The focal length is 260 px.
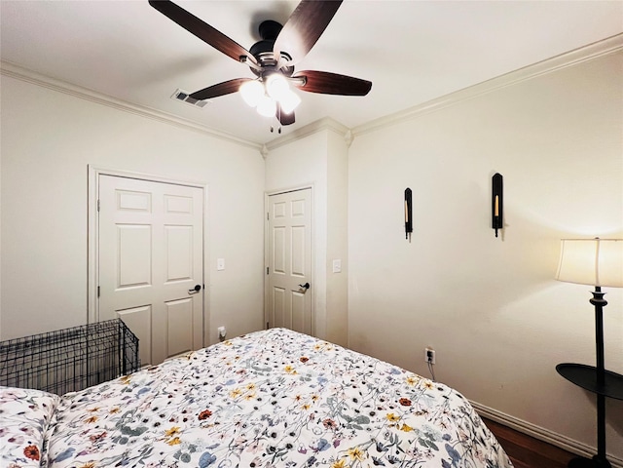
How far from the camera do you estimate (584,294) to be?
166 cm

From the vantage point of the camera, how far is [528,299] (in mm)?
1846

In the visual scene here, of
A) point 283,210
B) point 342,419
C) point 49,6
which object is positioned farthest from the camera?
point 283,210

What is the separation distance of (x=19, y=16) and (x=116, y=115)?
879 mm

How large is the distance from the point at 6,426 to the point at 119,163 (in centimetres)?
202

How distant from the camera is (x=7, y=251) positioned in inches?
71.1

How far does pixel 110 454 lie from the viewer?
2.91ft

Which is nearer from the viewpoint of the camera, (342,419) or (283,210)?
(342,419)

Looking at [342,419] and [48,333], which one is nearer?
[342,419]

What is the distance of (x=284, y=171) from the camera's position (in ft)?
10.2

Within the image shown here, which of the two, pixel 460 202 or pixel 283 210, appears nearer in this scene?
pixel 460 202

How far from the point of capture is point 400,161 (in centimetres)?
250

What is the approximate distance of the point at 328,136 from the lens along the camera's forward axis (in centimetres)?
266

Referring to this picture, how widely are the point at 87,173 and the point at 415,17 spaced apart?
2590 millimetres

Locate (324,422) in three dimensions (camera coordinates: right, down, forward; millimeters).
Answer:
(53, 760, 1052)

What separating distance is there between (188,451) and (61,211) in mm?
2085

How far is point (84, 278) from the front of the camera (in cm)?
211

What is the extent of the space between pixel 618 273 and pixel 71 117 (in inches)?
146

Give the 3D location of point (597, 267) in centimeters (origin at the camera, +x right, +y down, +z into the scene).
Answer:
(151, 18, 138)

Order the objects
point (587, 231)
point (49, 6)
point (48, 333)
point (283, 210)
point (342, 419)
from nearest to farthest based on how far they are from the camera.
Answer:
point (342, 419)
point (49, 6)
point (587, 231)
point (48, 333)
point (283, 210)

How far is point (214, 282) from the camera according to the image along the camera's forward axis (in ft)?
9.46

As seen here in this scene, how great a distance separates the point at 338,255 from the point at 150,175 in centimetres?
199

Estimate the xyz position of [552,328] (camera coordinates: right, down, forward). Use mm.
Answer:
(1625, 634, 1759)
